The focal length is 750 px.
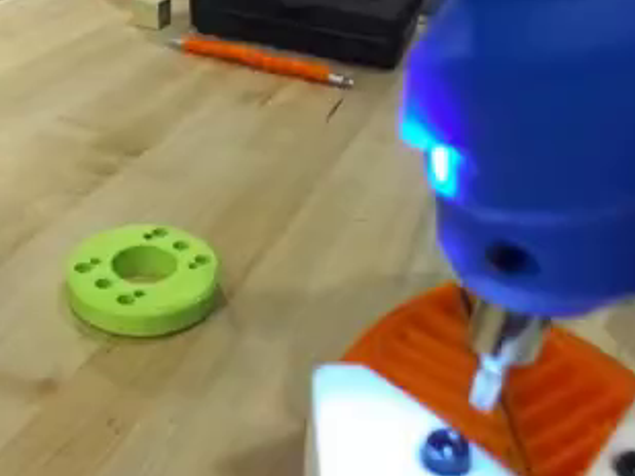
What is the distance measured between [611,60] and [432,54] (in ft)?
0.067

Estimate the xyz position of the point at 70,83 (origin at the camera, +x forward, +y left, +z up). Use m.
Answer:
(0.673, 0.223, 0.140)

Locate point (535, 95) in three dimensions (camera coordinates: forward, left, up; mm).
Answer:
(85, -24, 16)

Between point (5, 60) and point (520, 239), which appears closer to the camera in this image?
point (520, 239)

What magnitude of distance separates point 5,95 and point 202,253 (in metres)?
0.304

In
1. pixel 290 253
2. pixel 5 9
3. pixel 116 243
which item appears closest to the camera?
pixel 116 243

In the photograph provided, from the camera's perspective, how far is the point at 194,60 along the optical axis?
751 millimetres

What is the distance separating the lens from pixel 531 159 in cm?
8.9

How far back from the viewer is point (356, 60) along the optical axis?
0.791 meters

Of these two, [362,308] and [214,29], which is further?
[214,29]

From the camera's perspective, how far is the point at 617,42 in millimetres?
80

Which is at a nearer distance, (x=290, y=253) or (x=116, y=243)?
(x=116, y=243)

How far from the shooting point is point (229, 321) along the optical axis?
426 mm

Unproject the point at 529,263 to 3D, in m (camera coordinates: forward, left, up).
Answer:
(0.099, -0.027, -0.003)

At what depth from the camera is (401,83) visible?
0.768 metres

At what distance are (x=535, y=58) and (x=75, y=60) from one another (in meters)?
0.699

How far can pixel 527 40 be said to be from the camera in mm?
83

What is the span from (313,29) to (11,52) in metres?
0.300

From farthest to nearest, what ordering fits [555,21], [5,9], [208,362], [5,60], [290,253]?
[5,9] → [5,60] → [290,253] → [208,362] → [555,21]

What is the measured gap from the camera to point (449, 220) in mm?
104

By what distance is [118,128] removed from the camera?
61.1 centimetres

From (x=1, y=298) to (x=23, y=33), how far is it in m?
0.433

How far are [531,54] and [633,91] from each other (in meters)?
0.011
